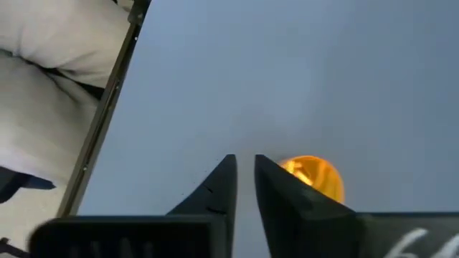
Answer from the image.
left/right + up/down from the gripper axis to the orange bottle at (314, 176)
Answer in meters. It's 0.063 meters right and 0.054 meters down.
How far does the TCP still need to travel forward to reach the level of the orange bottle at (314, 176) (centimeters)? The orange bottle at (314, 176): 7.4 centimeters.
